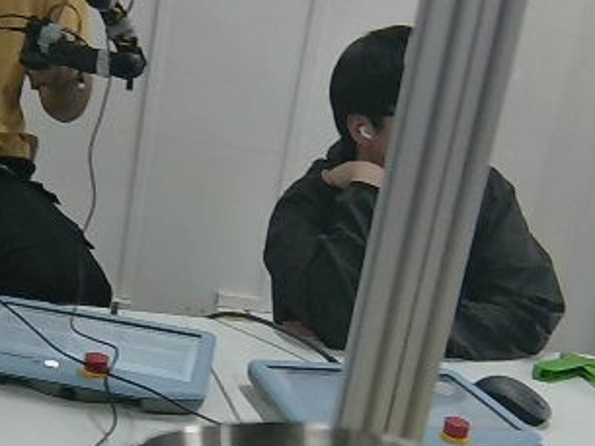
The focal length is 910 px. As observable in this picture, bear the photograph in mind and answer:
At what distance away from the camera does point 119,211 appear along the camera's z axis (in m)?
2.522

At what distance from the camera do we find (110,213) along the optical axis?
8.246 feet

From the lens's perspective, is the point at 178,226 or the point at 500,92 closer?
the point at 500,92

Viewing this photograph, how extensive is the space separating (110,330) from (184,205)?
148.6 centimetres

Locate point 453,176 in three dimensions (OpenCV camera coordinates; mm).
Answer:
(101, -30, 614)

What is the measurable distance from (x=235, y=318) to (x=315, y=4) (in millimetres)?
1438

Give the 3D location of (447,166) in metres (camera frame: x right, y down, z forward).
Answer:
(0.096, -0.036, 0.611)

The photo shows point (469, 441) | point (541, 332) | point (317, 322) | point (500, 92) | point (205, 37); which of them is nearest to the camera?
point (500, 92)

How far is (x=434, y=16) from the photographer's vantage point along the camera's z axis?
590mm

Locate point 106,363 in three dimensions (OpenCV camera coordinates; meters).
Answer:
(-0.206, 0.152, 0.960)

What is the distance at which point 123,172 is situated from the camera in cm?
250.0

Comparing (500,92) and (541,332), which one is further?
(541,332)

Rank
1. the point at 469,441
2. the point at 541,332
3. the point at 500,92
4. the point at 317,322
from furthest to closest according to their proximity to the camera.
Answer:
the point at 541,332, the point at 317,322, the point at 469,441, the point at 500,92

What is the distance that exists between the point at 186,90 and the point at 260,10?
0.295 metres

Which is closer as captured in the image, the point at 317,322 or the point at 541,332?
the point at 317,322

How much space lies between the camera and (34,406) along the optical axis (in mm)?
927

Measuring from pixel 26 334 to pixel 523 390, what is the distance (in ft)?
2.121

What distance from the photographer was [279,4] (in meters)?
2.556

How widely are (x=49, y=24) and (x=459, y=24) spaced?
0.688 metres

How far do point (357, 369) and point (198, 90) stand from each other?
1.979 metres

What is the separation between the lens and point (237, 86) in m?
2.566

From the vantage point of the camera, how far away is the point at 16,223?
55.28 inches

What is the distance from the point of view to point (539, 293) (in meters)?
1.494
